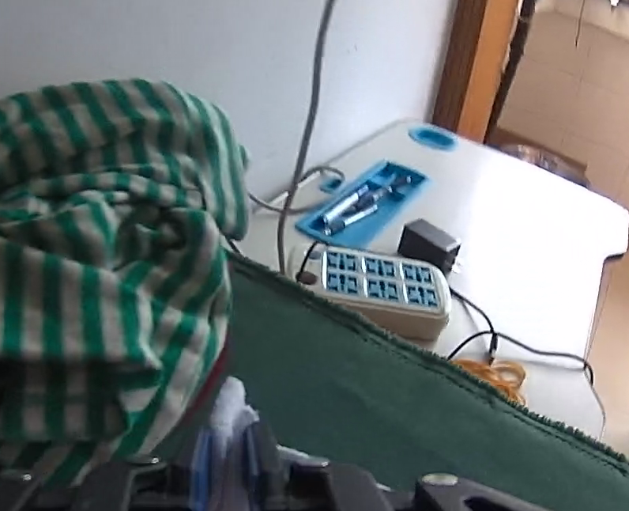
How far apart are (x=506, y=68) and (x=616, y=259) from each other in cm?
70.8

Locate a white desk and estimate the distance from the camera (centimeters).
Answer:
[535, 208], 90.1 centimeters

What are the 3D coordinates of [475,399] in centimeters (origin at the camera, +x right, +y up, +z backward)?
(10.1, -8.7, -34.6)

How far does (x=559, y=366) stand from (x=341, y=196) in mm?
377

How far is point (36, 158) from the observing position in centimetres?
30.9

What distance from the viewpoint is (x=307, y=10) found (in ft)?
2.289

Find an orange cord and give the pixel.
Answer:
(495, 375)

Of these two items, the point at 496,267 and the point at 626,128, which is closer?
the point at 496,267

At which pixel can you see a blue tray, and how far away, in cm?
(366,206), 80.0 cm

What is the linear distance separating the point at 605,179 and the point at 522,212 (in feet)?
5.631

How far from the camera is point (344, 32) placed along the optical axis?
800 mm

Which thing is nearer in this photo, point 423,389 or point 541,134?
point 423,389

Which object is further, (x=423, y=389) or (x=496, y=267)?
(x=496, y=267)

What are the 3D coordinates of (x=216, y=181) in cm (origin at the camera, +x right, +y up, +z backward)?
(-6.2, 4.8, -36.9)

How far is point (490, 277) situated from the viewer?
2.317 ft

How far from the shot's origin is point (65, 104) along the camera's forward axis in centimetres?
32.9

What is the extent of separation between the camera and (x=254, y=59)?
655 mm

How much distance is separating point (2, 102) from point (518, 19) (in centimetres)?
129.5

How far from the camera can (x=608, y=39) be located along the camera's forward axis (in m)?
2.044

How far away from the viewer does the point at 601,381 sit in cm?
157.9

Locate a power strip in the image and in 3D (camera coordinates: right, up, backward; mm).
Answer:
(381, 285), at (68, -30, -592)
